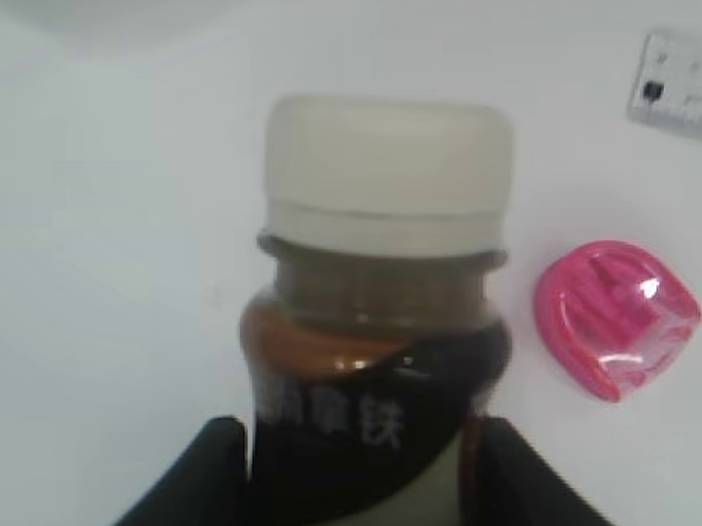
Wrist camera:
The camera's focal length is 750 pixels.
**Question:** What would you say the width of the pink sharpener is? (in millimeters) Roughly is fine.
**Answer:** About 41 millimeters.

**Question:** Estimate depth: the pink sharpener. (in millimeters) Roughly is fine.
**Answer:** Somewhere near 205 millimeters.

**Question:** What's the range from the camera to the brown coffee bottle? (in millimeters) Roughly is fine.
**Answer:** Around 91 millimeters.

